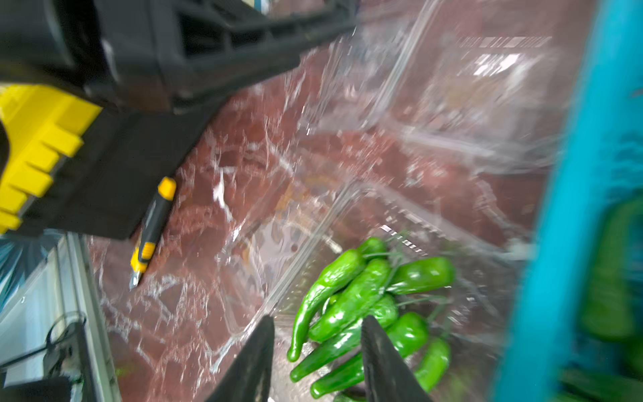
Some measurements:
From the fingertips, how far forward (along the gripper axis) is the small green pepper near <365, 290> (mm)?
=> 67 mm
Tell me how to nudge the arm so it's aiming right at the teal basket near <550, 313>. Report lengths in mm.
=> 88 mm to the right; 14 mm up
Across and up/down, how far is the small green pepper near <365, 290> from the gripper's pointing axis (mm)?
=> 38 mm to the right; 53 mm down
